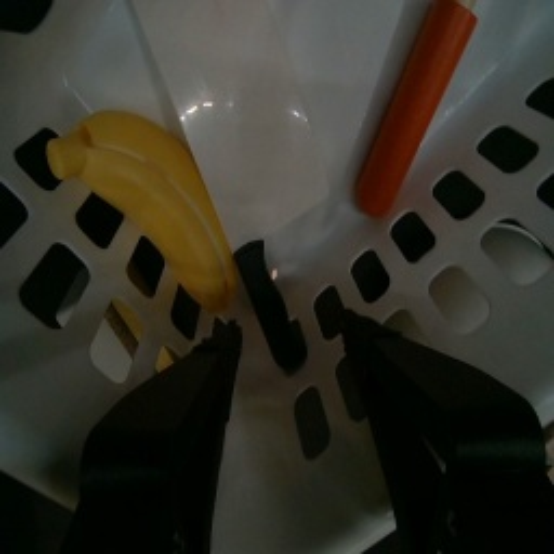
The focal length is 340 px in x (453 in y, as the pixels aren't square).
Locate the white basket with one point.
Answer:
(130,325)

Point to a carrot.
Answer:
(418,98)

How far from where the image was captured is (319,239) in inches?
7.11

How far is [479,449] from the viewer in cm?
7.1

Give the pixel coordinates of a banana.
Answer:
(152, 195)
